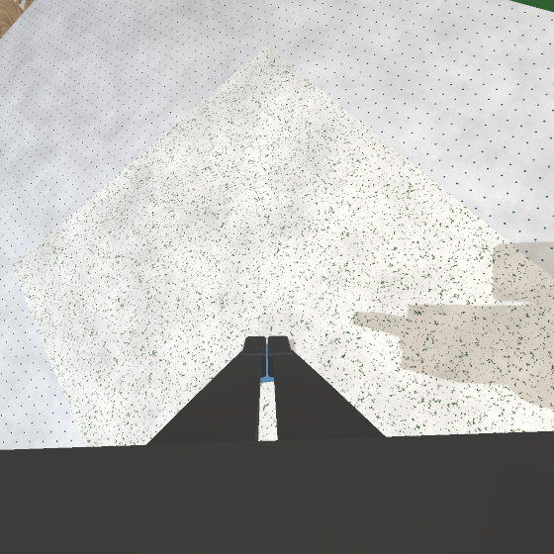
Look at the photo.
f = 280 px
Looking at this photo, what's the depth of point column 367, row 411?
I'd estimate 23.4 centimeters.

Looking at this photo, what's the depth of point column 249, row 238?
I'd estimate 29.5 centimeters.

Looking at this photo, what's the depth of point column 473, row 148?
I'd estimate 26.3 centimeters.

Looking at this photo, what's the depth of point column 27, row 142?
I'd estimate 41.6 centimeters.

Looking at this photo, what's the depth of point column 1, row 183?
I'd estimate 40.9 centimeters.

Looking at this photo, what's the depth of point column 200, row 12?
I'd estimate 39.4 centimeters.

